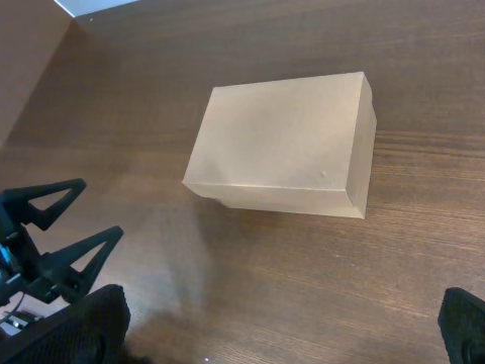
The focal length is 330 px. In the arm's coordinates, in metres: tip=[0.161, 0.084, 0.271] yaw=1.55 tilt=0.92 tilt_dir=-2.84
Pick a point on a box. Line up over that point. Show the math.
Box: pixel (282, 155)
Going straight down, the gripper lands at: (392, 321)
Error right in the picture ≈ -0.081 m
Error up in the picture ≈ 0.159 m
Picture right, in the arm's axes = (cos(yaw), sin(yaw)) = (cos(1.55), sin(1.55)) = (0.021, 1.000)
Picture up, in the arm's axes = (-sin(yaw), cos(yaw)) = (-1.000, 0.021)
Move = error right * picture right + error up * picture up = -0.081 * (0.021, 1.000) + 0.159 * (-1.000, 0.021) = (-0.161, -0.078) m
Goal = tip + move = (0.161, 0.084) + (-0.161, -0.078) = (0.000, 0.006) m
Distance to move = sqrt((-0.161)^2 + (-0.078)^2) = 0.179 m
Lined up already (within 0.02 m)? 0.179 >= 0.02, so no
